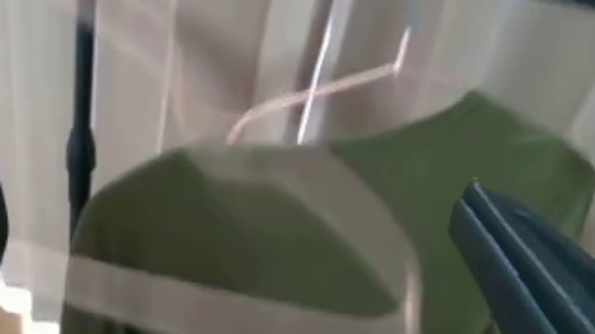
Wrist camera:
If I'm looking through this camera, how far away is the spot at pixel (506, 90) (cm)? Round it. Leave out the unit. 60
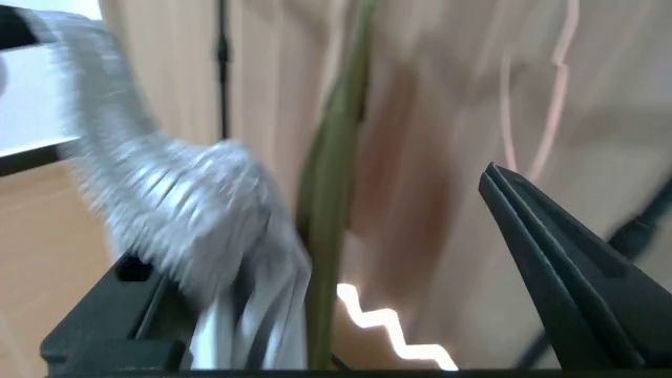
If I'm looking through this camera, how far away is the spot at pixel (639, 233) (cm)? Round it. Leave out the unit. 34
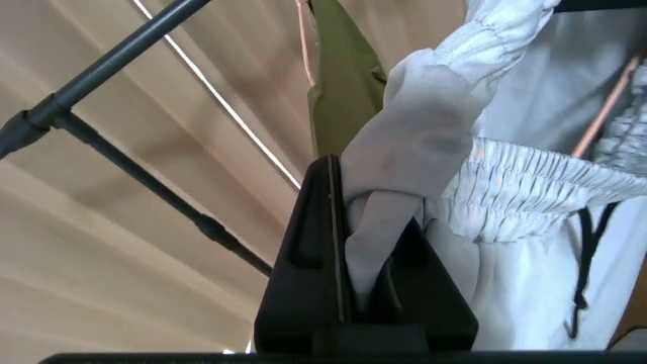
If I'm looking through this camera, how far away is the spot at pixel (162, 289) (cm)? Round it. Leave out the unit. 90
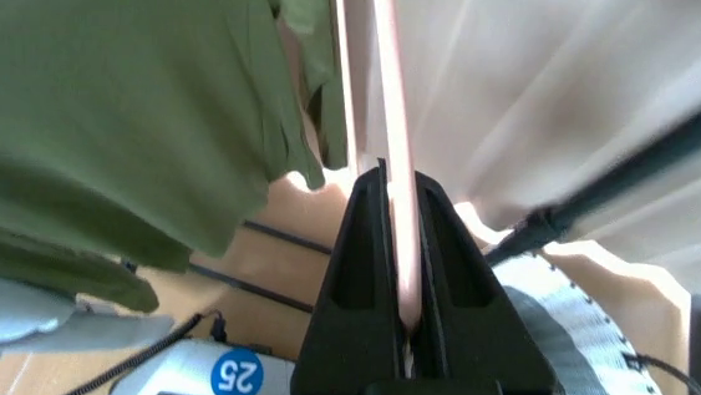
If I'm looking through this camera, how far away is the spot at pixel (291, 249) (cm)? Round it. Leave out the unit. 106
